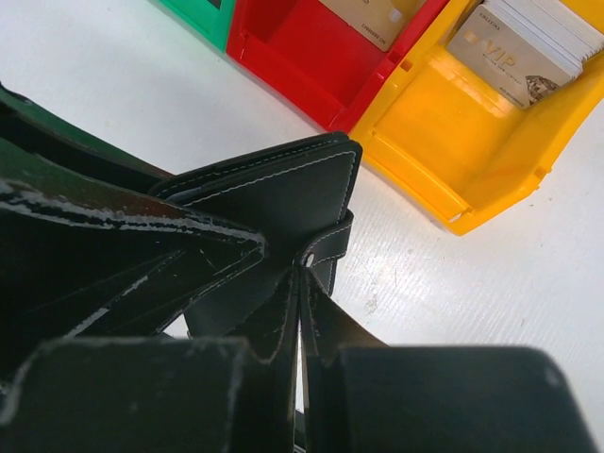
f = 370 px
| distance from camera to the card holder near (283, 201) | 0.127 metres |
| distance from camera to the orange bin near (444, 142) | 0.313 metres |
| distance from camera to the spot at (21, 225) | 0.072 metres |
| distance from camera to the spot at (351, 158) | 0.130 metres |
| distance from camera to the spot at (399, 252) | 0.320 metres |
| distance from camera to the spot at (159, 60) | 0.325 metres |
